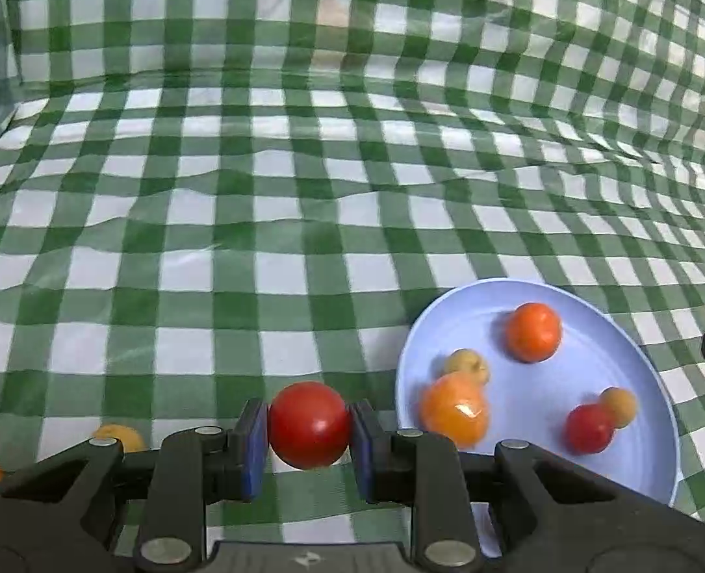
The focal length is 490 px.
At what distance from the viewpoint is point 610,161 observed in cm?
49.4

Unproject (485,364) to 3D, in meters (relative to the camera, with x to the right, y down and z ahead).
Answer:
(0.077, 0.045, 0.269)

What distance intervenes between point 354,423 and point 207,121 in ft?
1.162

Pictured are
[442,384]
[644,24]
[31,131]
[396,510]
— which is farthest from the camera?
[644,24]

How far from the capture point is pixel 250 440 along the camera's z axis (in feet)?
0.362

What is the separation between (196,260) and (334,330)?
99 mm

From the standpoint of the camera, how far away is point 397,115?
0.463m

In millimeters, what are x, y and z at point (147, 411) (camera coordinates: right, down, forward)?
(-106, 65, 230)

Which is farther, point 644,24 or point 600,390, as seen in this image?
point 644,24

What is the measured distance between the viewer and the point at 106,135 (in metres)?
0.368

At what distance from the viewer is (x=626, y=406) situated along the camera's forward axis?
0.882ft

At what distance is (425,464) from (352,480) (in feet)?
0.502

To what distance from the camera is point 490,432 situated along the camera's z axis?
0.855 feet

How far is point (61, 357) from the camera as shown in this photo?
23.0 centimetres

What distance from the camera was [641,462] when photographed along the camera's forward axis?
0.260 metres

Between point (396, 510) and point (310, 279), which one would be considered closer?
point (396, 510)

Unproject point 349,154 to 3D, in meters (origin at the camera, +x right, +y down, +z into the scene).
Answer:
(-0.002, -0.116, 0.414)

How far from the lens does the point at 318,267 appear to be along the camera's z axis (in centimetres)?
32.2

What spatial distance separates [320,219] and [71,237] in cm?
17.6

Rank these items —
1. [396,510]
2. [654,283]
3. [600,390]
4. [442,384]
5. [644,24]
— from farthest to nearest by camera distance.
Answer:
[644,24] → [654,283] → [600,390] → [442,384] → [396,510]

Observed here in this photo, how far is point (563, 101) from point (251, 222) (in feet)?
1.487

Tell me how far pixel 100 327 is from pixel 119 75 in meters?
0.300
